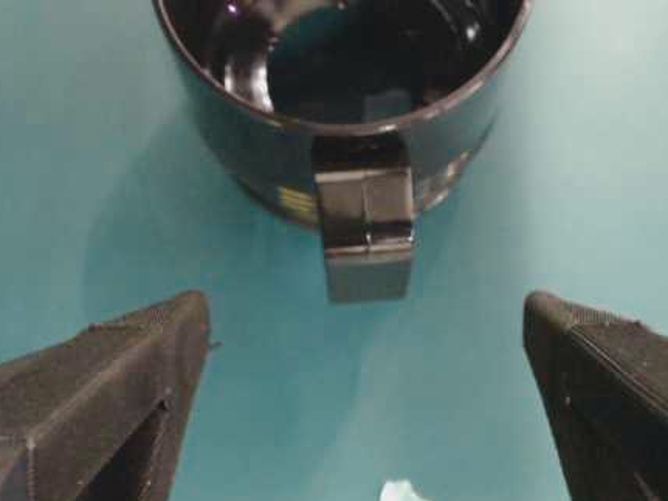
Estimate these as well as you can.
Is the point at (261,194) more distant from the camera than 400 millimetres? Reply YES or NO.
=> NO
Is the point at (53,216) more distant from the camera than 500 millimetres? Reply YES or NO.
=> NO
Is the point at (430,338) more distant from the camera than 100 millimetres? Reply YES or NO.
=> YES
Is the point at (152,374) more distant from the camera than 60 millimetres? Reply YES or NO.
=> YES
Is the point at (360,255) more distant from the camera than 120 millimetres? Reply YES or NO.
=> YES
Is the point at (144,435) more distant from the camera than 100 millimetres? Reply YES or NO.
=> YES
